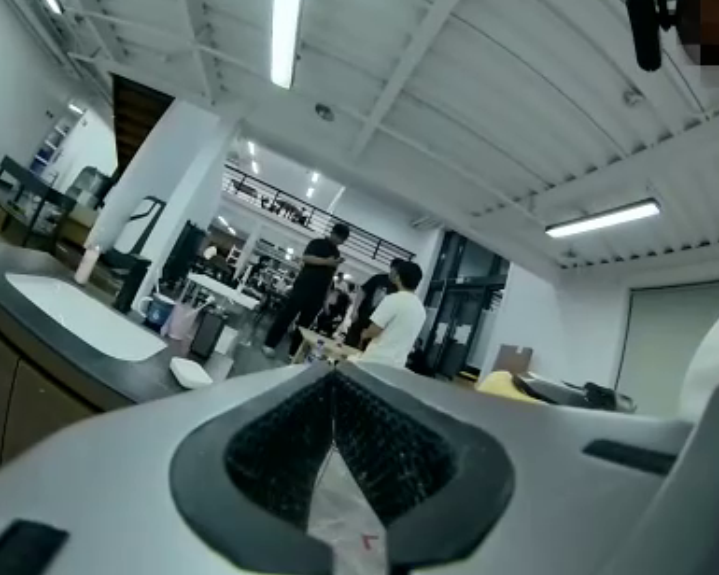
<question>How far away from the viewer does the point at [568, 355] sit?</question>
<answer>About 140.6 inches.</answer>
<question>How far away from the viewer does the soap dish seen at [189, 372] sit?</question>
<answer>About 21.7 inches.</answer>
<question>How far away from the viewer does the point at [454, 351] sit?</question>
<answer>About 239.9 inches.</answer>
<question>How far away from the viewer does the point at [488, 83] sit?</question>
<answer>About 62.4 inches.</answer>
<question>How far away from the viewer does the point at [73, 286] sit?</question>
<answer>About 24.5 inches.</answer>
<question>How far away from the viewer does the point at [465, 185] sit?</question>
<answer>About 118.5 inches.</answer>
